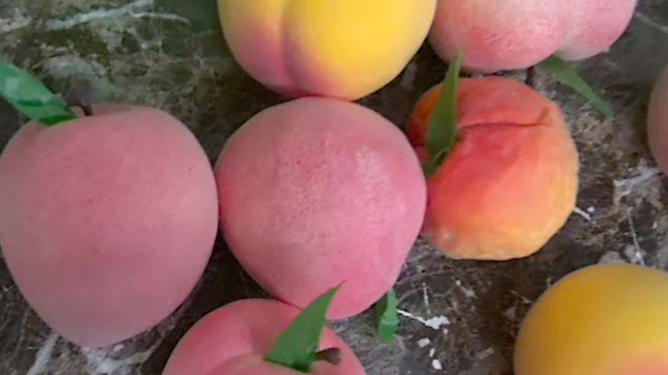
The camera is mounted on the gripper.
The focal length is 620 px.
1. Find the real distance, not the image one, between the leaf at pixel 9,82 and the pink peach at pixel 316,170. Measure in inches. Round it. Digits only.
4
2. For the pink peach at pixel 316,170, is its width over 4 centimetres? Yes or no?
Yes.
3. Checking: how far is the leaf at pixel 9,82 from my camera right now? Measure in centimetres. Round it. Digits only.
20
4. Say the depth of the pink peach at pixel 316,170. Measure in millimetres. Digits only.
204
